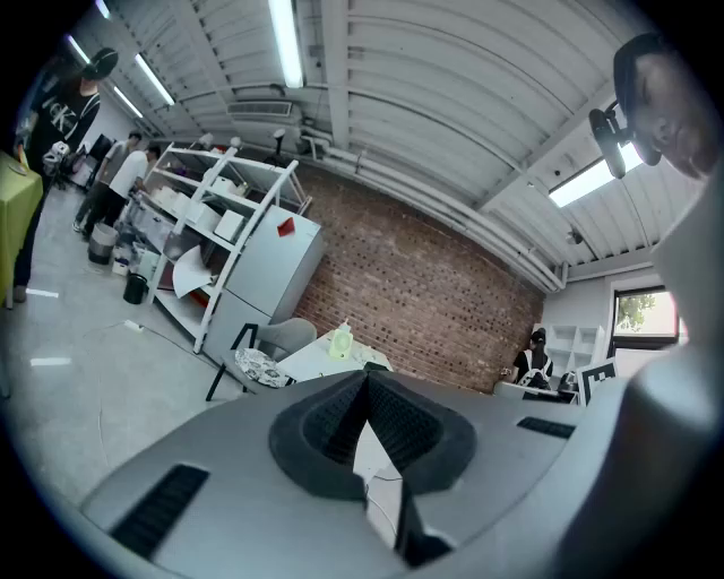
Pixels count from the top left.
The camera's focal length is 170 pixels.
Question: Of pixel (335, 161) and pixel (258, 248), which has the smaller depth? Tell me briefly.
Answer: Closer: pixel (258, 248)

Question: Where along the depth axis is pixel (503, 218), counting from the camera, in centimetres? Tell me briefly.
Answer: I'd say 184cm.

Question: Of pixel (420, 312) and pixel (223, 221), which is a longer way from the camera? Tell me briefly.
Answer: pixel (420, 312)

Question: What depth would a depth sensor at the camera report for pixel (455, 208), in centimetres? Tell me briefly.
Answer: Pixel (455, 208) sits about 180cm away.

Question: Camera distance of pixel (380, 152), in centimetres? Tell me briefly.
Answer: Approximately 187cm.

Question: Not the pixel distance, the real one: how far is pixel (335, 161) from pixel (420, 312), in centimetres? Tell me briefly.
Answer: Around 212cm.

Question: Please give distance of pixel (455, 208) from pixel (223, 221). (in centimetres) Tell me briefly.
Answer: approx 249cm

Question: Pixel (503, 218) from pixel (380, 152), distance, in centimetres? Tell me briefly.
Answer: Straight line: 186cm.

